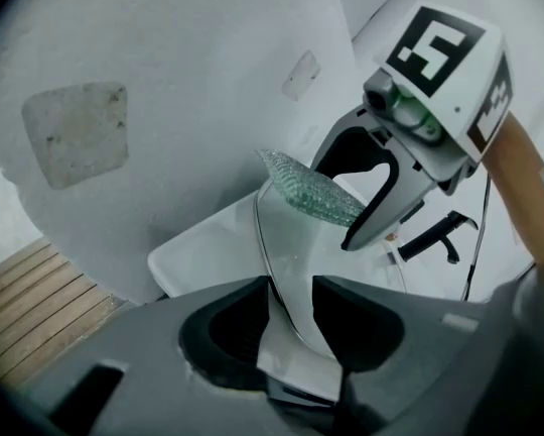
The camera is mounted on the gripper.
The estimated depth of pixel (214, 188) from the camera is 202 mm.
The distance from the camera to pixel (240, 66) is 83 mm.
Relative to the camera, pixel (261, 237) sits at a depth of 157 mm.
A straight line from pixel (261, 237) to pixel (214, 188) would be 102 mm long.
